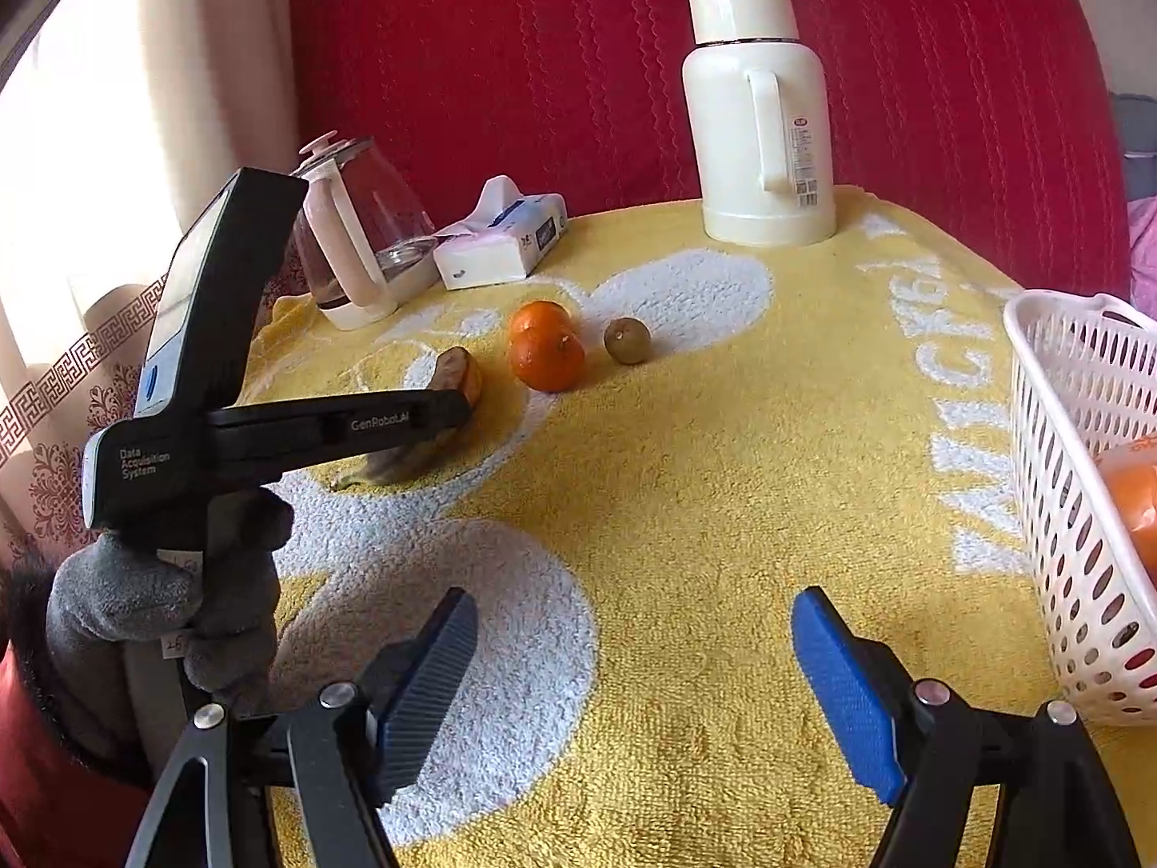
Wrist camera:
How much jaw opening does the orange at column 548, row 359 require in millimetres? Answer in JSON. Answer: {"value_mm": 41}
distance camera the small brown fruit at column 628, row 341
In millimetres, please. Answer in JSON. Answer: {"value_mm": 262}
